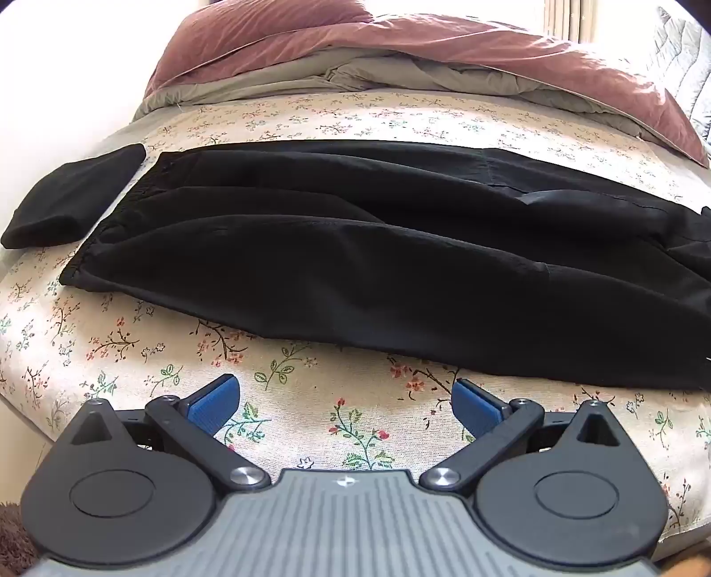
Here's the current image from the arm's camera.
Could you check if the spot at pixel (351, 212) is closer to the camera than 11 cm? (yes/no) No
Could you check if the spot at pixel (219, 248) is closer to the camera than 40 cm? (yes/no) Yes
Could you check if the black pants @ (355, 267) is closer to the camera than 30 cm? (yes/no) Yes
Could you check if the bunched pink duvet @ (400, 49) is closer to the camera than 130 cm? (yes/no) Yes
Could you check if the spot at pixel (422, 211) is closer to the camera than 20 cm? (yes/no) No
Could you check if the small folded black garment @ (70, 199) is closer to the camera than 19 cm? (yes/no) No
